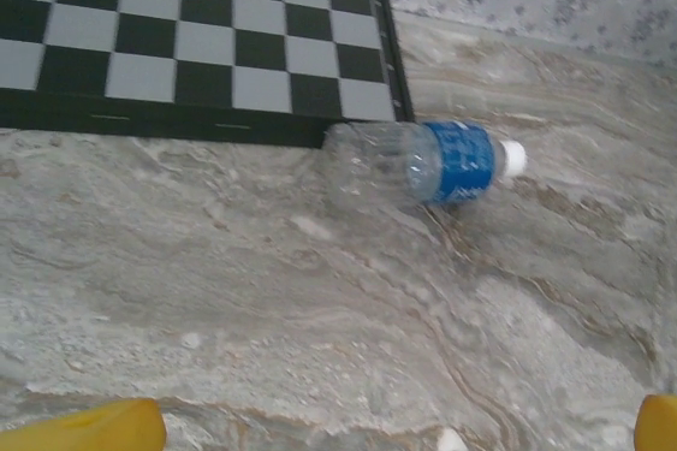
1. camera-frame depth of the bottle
Around 13.1 in
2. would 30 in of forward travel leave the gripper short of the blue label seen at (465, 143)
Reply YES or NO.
NO
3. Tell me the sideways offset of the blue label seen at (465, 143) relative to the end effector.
Right 2.0 in
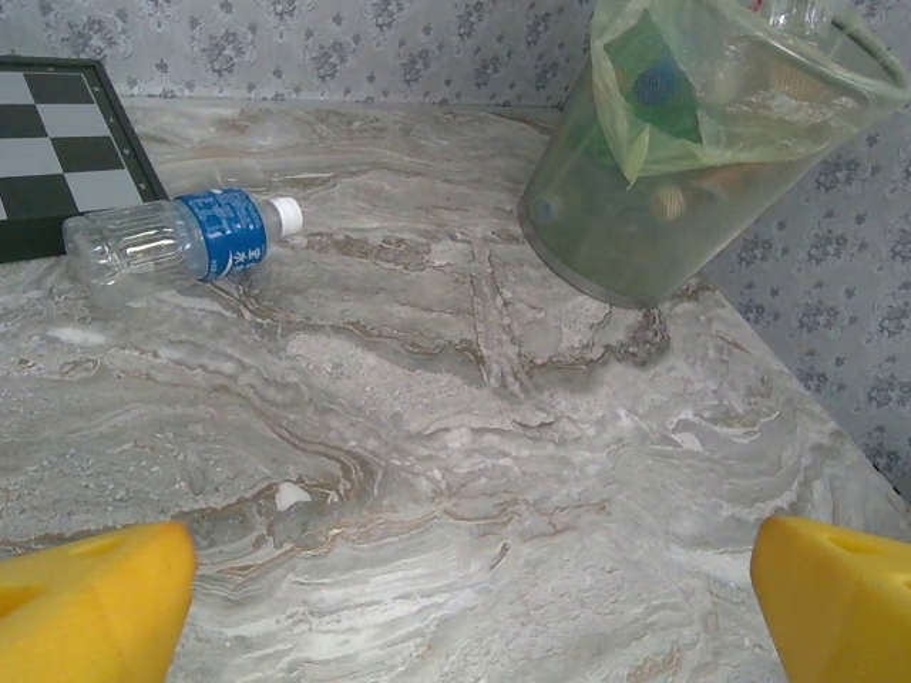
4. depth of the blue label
Around 15.7 in
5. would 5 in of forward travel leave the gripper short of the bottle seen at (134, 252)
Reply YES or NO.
YES
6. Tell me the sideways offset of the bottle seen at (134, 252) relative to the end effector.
Left 8.6 in
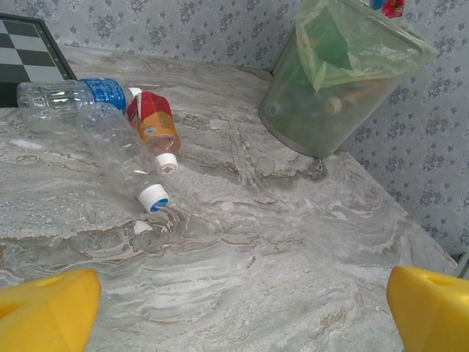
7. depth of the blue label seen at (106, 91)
Around 15.6 in
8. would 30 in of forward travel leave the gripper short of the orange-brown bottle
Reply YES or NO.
NO
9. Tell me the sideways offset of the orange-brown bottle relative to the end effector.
Left 5.2 in
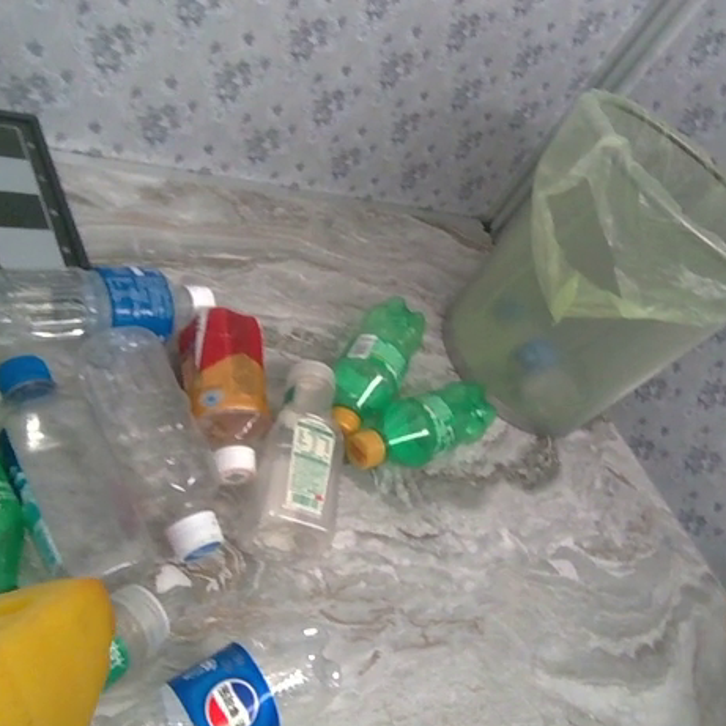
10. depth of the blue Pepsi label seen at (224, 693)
Around 12.5 in
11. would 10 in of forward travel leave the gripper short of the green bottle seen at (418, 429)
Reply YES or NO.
YES
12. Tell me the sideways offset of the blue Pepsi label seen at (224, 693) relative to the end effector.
Left 3.9 in
